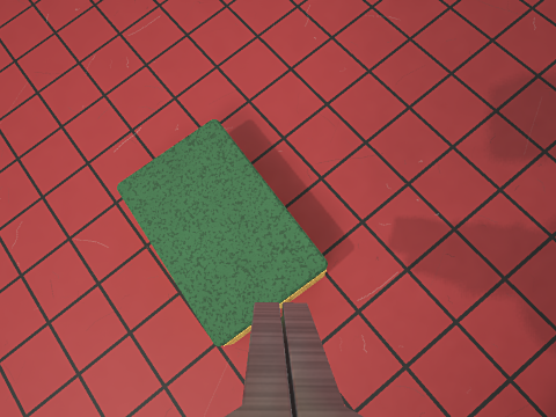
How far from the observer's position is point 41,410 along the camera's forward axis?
0.202m

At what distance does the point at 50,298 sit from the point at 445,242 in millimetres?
211

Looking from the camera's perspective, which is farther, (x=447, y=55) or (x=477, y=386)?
(x=447, y=55)

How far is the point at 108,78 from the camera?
25.6cm

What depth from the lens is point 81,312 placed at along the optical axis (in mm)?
215

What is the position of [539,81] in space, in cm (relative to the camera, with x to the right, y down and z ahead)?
(14.5, -7.1, 23.4)

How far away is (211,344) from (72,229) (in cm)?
10.3

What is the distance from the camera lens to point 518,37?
0.796ft

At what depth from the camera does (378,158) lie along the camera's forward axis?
8.96 inches

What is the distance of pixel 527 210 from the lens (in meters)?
0.214

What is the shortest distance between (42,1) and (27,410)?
0.261 metres

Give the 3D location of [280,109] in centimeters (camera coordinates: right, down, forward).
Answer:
(0.1, -5.8, 24.1)

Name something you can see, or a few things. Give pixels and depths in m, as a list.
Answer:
- sponge (220, 232): 0.190 m

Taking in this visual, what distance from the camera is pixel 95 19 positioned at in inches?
10.66

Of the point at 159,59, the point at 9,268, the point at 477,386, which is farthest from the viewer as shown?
the point at 159,59

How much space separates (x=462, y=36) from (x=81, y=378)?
28.4 cm

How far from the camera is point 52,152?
0.800 feet
